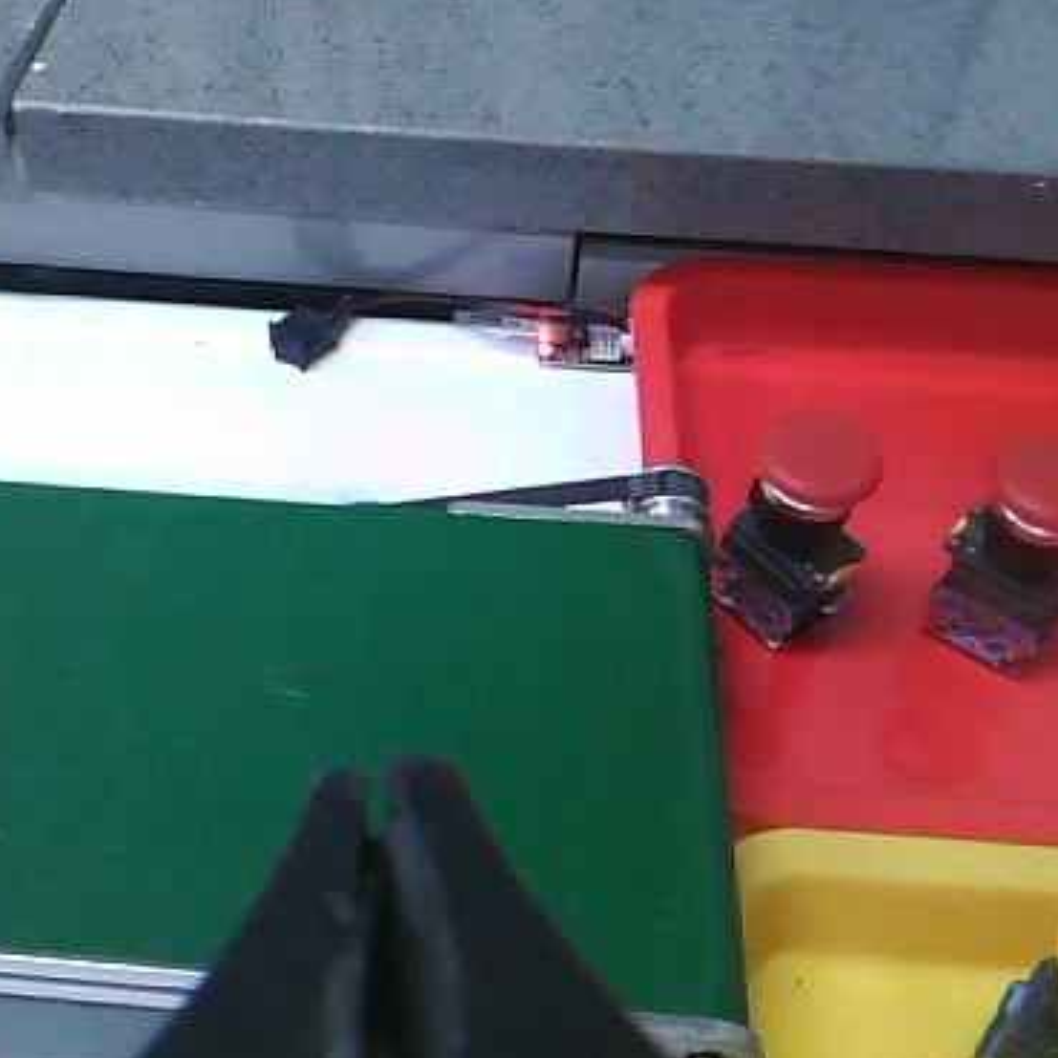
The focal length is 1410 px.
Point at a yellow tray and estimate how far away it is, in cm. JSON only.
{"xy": [890, 941], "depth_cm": 39.6}
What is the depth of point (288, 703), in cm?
38.0
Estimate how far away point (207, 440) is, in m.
0.548
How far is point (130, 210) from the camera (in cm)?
58.2
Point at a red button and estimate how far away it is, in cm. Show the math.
Pixel: (821, 460)
Edge pixels: (762, 450), (879, 479)
Span in the image = √((879 − 762)² + (479 − 450)²) = 121 px
Physical span ≈ 3.5 cm
Distance from the camera = focal length × physical span / span in the image = 1410 × 3.5 / 121 = 40.8 cm
